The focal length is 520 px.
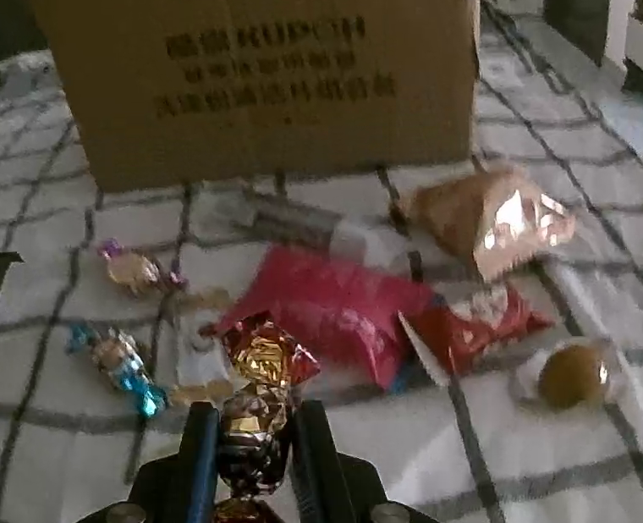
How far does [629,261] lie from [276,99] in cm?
20.1

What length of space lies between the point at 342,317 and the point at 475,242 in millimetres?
63

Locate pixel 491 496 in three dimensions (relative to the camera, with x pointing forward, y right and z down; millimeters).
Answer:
(151, 57, 75)

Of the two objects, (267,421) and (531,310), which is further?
(531,310)

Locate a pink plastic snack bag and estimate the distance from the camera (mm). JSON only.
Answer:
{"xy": [332, 316], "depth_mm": 189}

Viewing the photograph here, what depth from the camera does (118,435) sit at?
17.7cm

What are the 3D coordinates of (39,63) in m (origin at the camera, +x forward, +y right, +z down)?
(0.600, -0.376, -0.276)

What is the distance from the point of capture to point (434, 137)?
289 millimetres

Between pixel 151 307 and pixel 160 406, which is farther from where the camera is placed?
pixel 151 307

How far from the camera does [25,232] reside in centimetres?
28.5

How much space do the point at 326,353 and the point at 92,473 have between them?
9.8 centimetres

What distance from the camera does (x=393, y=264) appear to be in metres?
0.23

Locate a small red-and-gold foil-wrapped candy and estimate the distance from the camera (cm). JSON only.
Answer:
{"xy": [252, 438], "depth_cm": 10.6}

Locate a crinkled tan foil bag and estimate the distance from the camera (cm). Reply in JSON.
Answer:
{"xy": [489, 222], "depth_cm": 20.6}

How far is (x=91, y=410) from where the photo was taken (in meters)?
0.19

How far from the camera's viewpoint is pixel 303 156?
0.30 m

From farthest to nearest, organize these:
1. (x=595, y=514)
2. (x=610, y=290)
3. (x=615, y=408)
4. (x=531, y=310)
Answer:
(x=610, y=290) → (x=531, y=310) → (x=615, y=408) → (x=595, y=514)

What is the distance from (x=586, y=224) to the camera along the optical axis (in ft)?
0.83

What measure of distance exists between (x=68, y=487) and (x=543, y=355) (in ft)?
0.61

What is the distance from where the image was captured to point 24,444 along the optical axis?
173 millimetres

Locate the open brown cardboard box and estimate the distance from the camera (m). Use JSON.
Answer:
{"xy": [265, 49], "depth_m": 0.249}
